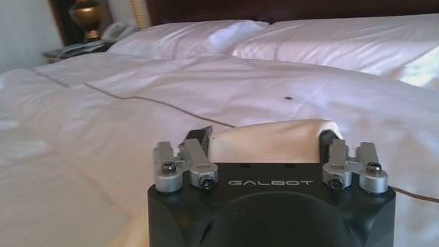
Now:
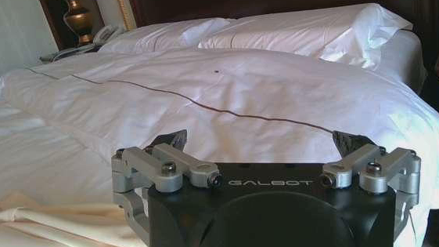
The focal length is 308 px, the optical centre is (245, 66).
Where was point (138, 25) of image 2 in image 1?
[152, 23]
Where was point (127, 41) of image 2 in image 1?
[142, 42]
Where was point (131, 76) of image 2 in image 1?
[163, 93]
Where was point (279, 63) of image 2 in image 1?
[374, 91]
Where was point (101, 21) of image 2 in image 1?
[110, 16]
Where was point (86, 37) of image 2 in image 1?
[93, 32]
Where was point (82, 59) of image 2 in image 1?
[92, 60]
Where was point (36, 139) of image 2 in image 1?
[40, 176]
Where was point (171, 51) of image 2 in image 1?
[206, 60]
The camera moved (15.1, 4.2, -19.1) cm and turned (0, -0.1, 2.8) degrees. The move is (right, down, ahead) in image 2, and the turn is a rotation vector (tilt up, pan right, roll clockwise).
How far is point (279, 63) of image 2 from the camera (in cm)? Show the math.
In image 1: (374, 91)
Lens distortion: small
With the camera's turn undone = (374, 91) rotated by (0, 0.1, -2.8) degrees = (376, 85)
Shift in x = 376 − 279 = 97 px
Pixels from centre = 376 − 245 = 131 px
Depth = (focal length × move right − pixels from centre × move ahead) / shift = (308 × 15.1 − 131 × (-19.1)) / 97 = (4650.8 − (-2502.1)) / 97 = 7152.9 / 97 = 73.7 cm
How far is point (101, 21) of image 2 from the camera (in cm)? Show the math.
In image 1: (110, 16)
Lens distortion: small
With the camera's turn undone = (110, 16) rotated by (0, 0.1, -2.8) degrees = (108, 23)
Shift in x = 108 − 101 = 7 px, too small to triangulate
Estimated depth ≈ 263.1 cm
